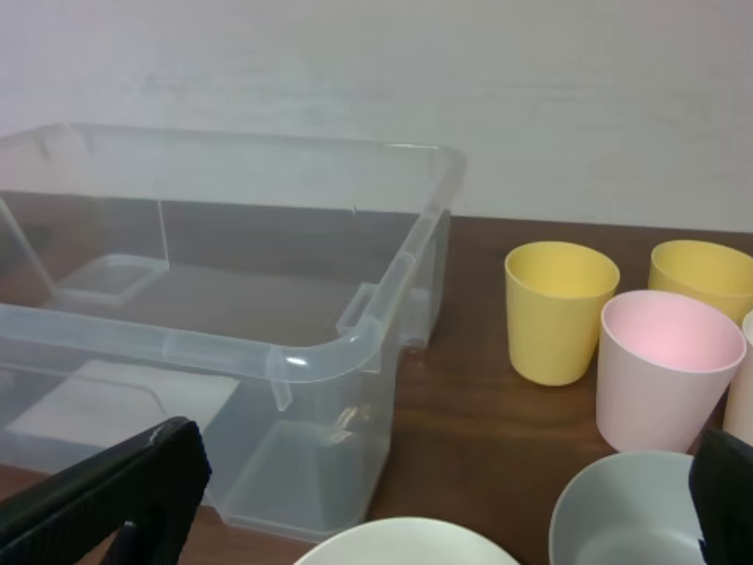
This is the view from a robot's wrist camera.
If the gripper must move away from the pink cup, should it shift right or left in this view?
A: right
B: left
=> B
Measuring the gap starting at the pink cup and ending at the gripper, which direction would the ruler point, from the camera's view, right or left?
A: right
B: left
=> B
